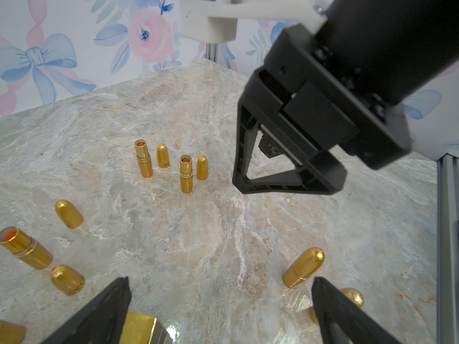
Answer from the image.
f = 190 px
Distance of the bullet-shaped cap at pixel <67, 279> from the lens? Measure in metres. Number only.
0.188
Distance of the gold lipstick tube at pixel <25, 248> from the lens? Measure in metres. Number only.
0.189
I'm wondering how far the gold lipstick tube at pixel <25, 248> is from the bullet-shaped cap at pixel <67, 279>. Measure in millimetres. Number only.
51
